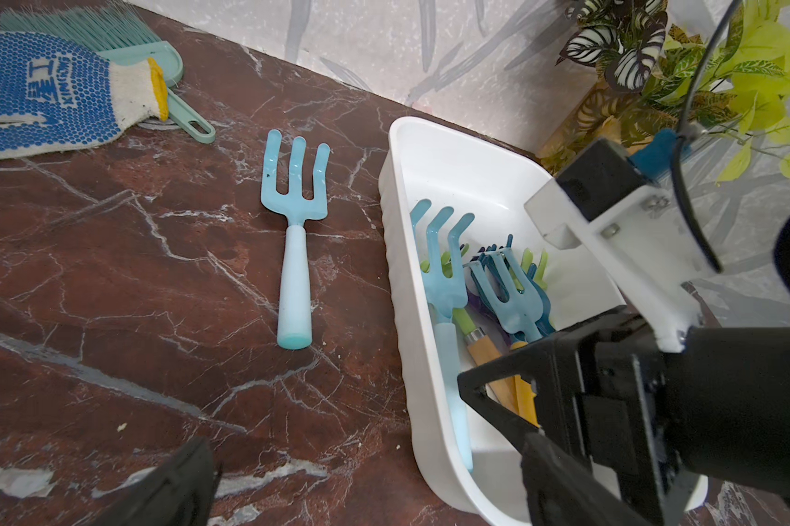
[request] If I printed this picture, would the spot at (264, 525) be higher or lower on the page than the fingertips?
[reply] In the picture, the spot at (264, 525) appears lower than the fingertips.
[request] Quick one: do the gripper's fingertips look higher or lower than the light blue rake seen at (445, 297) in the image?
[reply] The gripper's fingertips are lower in the image.
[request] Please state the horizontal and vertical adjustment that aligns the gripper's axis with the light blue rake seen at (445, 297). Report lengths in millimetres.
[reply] Move 70mm to the right and 52mm down.
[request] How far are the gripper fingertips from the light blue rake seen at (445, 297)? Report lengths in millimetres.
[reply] My estimate: 196mm.
